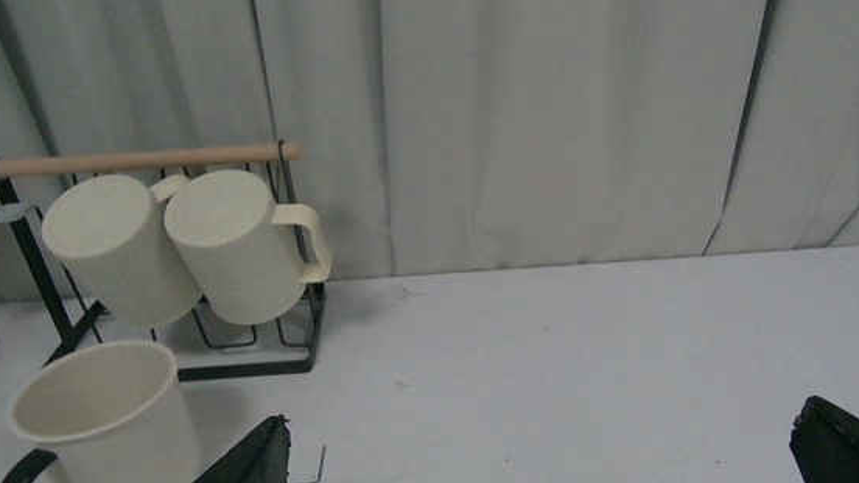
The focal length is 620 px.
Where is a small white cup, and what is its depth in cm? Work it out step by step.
Location: (224, 222)
Opposite edges: (212, 174), (291, 306)
Apparent size = √((291 − 212)² + (306 − 174)²) = 154 px
Real size ≈ 11.7 cm
Depth = focal length × real size ÷ apparent size = 620 × 11.7 ÷ 154 = 47.1 cm
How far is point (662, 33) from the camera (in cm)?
52.5
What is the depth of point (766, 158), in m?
0.60
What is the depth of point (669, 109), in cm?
56.6
